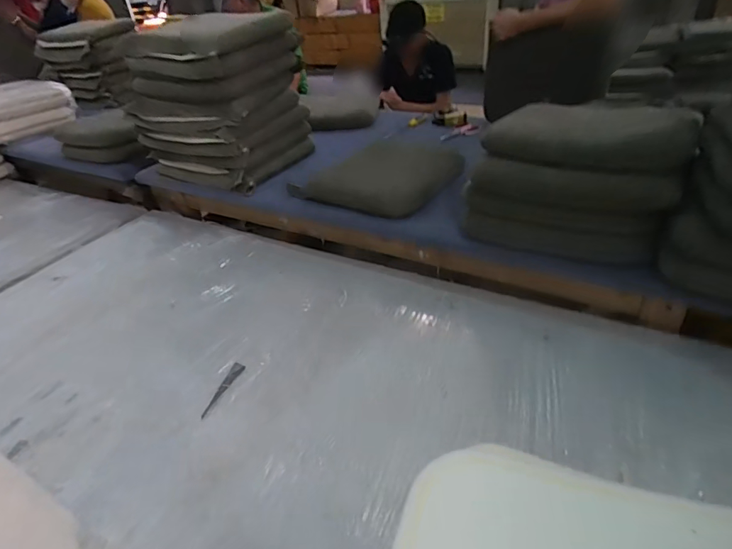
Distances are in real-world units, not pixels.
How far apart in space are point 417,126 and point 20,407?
1.60 meters

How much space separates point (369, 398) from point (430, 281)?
17.68 inches

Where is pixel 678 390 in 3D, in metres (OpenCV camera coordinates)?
(0.606, 0.225, 0.884)

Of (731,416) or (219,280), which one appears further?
(219,280)

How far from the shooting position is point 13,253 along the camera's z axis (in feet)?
5.28

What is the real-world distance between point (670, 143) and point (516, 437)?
64.4 centimetres

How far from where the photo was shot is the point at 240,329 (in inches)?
46.63

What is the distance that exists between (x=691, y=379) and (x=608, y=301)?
246mm

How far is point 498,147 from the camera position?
1102 mm

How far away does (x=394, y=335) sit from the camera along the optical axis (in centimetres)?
109.9

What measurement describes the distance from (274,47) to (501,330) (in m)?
1.14

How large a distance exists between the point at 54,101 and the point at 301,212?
1.80m

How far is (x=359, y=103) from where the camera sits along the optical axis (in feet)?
7.17

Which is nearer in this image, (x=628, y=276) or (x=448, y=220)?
(x=628, y=276)

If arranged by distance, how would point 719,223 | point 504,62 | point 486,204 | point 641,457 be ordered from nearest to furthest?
point 641,457, point 719,223, point 486,204, point 504,62

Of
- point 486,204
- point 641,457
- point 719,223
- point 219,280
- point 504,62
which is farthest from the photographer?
point 504,62

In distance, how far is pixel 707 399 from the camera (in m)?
0.85

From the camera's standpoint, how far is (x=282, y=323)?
116.9cm

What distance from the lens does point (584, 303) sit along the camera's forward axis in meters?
1.11

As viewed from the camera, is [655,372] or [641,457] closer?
[641,457]

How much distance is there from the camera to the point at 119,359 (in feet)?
3.76

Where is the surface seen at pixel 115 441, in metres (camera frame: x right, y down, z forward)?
(-0.517, 0.345, 0.942)

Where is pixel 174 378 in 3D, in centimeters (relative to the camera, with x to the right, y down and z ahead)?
(-45.0, 24.5, 107.4)
